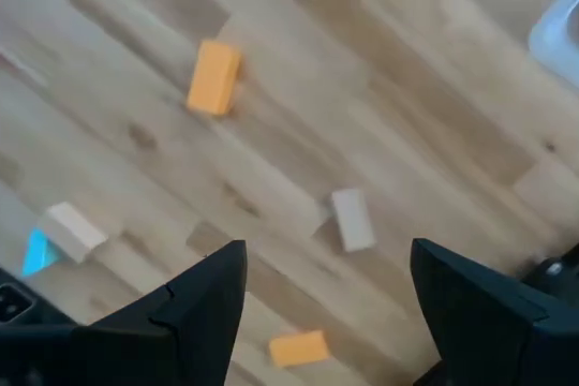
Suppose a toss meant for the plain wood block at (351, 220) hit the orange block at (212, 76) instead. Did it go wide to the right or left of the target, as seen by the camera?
left
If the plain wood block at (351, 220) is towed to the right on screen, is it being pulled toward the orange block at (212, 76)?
no
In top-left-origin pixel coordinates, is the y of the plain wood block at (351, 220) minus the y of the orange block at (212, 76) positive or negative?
positive
